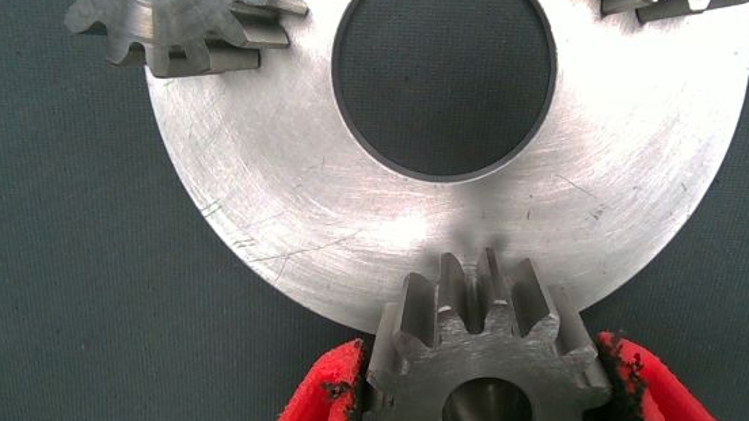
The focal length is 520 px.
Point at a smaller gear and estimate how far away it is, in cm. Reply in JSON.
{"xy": [487, 375], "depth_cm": 8.1}
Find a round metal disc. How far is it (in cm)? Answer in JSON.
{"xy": [333, 226], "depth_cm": 12.8}
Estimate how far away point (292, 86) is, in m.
0.12
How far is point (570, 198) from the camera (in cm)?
12.6
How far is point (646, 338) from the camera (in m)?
0.14
